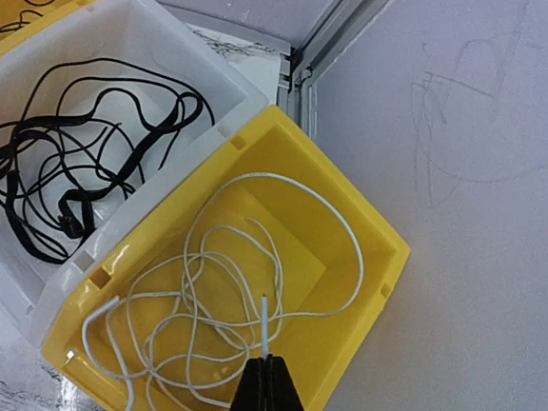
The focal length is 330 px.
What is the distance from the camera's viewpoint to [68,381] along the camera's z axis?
0.153 meters

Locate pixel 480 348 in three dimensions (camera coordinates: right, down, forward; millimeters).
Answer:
(99, 68, 125)

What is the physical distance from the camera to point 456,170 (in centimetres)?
16.5

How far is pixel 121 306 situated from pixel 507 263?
211 mm

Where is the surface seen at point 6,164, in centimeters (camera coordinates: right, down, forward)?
(-14.6, -2.3, 13.7)

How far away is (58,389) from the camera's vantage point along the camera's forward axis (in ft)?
0.486

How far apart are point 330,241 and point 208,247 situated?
0.080m

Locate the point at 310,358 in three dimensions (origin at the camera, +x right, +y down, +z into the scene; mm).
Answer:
(20, 83, 165)

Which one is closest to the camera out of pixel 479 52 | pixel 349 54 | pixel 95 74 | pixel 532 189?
pixel 532 189

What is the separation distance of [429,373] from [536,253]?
0.084 metres

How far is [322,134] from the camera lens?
32.0cm

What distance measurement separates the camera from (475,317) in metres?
0.134

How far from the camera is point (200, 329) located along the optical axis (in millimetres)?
196

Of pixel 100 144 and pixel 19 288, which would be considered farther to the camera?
pixel 100 144

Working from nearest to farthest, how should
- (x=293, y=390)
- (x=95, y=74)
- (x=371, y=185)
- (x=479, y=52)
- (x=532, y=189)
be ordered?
(x=293, y=390) < (x=532, y=189) < (x=479, y=52) < (x=95, y=74) < (x=371, y=185)

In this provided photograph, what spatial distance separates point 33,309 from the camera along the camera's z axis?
0.122m

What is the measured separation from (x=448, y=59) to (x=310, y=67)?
0.186m

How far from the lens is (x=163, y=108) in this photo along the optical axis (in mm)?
221

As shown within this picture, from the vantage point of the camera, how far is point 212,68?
0.167 m

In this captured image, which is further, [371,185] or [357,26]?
[357,26]

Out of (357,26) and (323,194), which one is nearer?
(323,194)

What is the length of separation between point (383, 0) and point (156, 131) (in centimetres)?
22.2
